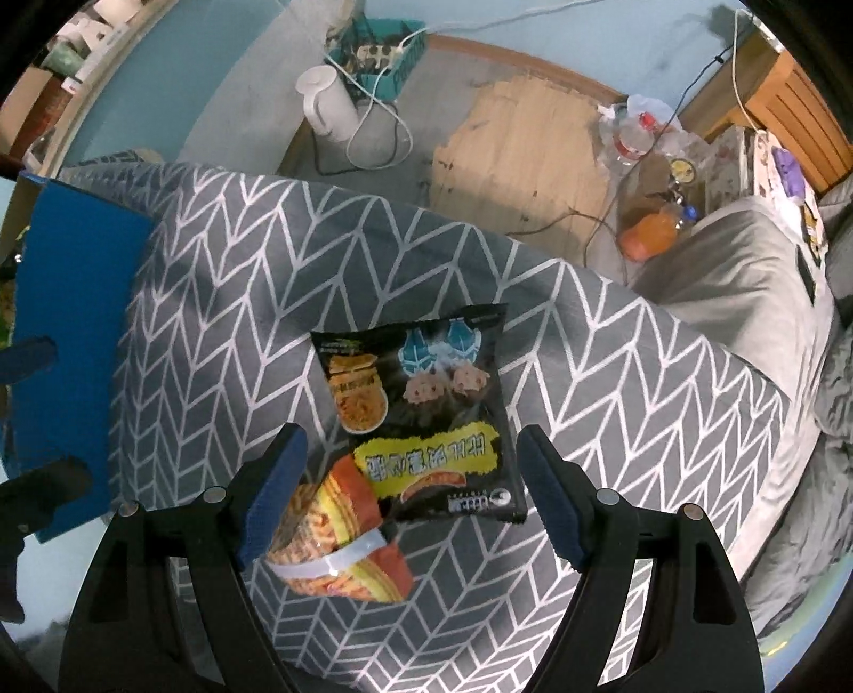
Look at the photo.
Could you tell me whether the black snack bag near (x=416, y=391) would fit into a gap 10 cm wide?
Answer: yes
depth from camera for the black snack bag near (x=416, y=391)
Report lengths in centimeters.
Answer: 13.8 cm
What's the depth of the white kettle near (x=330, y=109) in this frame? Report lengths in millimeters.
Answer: 728 mm
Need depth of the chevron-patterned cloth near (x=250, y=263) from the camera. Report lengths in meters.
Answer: 0.179 m
